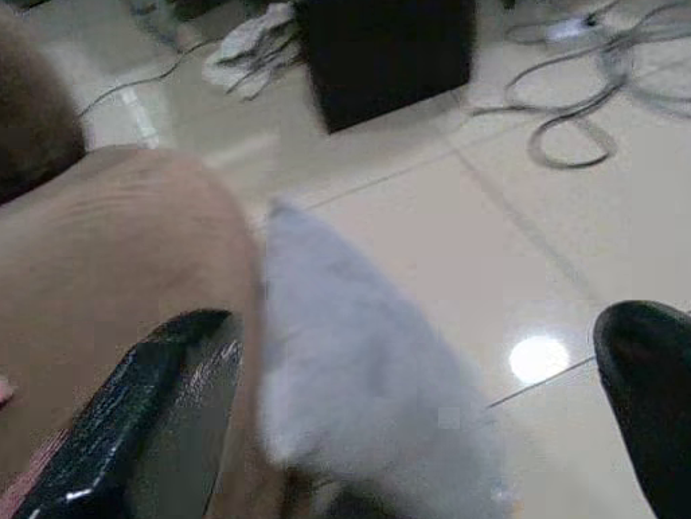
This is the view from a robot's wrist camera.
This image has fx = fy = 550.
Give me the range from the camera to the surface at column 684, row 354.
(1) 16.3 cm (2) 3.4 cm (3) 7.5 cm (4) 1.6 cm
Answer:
3
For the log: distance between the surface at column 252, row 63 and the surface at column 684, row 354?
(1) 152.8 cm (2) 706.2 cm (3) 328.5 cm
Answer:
1
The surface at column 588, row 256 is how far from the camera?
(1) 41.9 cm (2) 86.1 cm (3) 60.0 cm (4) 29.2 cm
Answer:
2
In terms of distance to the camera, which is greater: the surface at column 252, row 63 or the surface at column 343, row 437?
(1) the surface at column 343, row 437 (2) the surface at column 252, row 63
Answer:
2
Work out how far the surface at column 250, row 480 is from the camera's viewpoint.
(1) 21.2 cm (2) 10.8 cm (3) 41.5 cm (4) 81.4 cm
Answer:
3
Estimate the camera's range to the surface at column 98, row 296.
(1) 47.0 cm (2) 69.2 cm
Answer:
1
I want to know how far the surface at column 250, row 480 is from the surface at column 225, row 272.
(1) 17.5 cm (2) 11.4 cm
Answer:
1
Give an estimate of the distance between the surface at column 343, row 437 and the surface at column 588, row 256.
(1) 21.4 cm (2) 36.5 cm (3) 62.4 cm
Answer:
3
